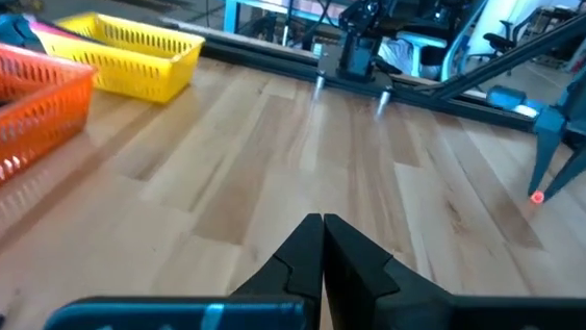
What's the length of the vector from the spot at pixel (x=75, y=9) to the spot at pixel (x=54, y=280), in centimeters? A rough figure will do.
417
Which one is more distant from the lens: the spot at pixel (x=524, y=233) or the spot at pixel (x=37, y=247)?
spot at pixel (x=524, y=233)
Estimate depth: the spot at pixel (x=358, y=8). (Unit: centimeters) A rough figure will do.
50
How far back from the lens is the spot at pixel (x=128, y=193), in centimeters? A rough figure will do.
26
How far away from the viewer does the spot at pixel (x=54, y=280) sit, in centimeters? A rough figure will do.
19
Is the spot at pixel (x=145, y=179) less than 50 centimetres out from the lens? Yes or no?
yes
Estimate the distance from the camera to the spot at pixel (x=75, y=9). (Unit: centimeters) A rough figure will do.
343
